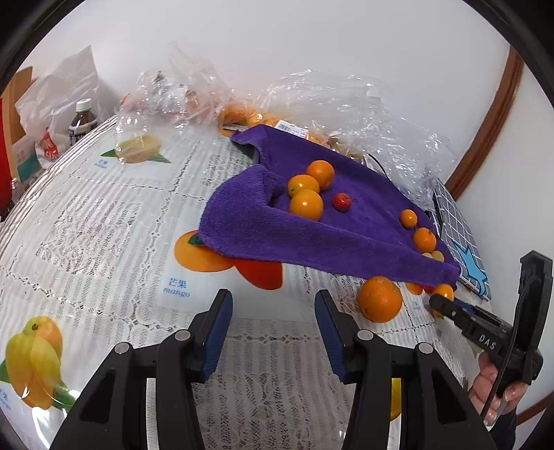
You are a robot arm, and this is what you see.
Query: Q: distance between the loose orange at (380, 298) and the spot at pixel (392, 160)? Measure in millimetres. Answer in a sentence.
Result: That's roughly 352 mm.
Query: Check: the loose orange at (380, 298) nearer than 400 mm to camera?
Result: Yes
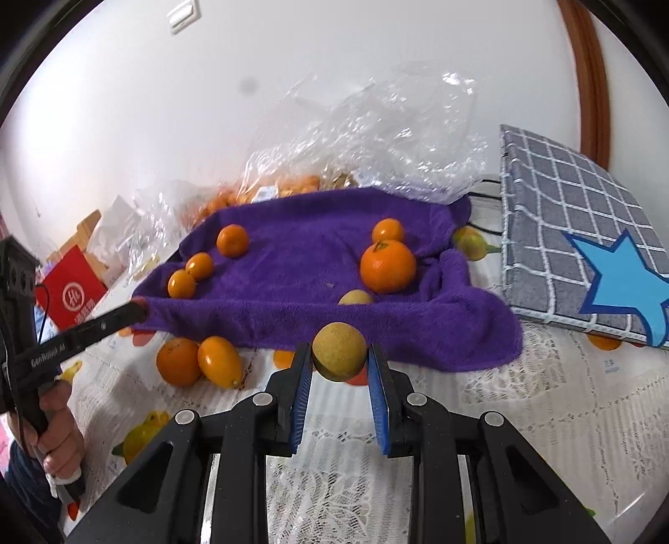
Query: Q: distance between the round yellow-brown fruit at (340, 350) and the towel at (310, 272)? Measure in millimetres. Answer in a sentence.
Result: That's roughly 151 mm.
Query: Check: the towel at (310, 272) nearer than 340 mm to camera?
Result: Yes
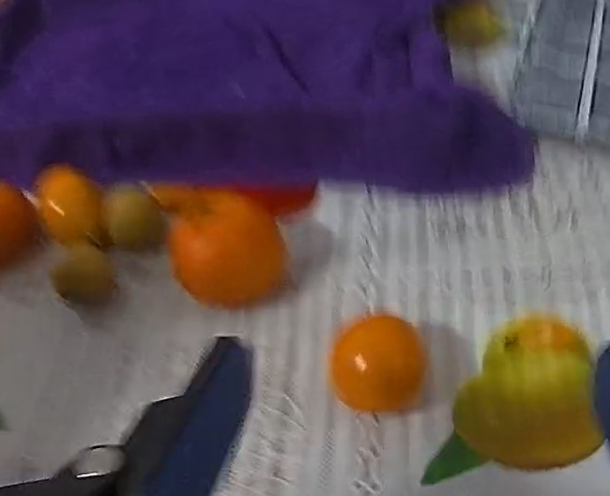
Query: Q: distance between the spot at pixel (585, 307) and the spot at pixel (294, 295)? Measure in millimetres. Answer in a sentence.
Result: That's roughly 110 mm.
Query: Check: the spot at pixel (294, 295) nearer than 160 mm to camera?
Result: No
